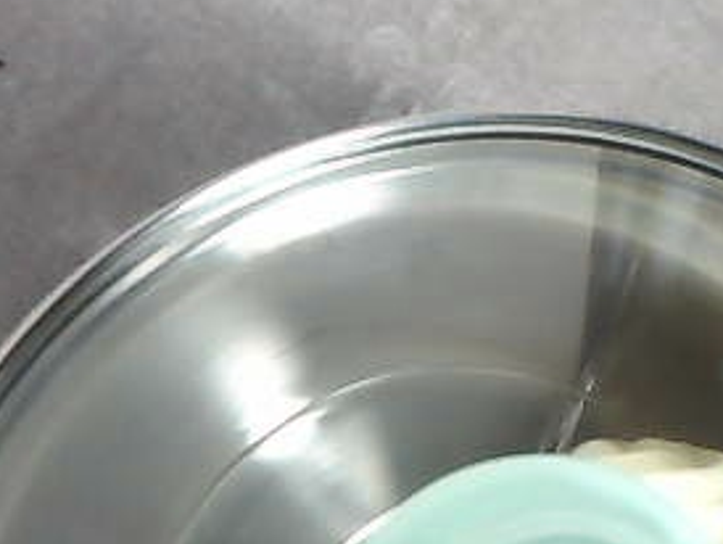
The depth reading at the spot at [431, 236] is 18cm.
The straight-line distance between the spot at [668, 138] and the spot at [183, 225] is 7cm.
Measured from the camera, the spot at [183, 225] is 17cm away.
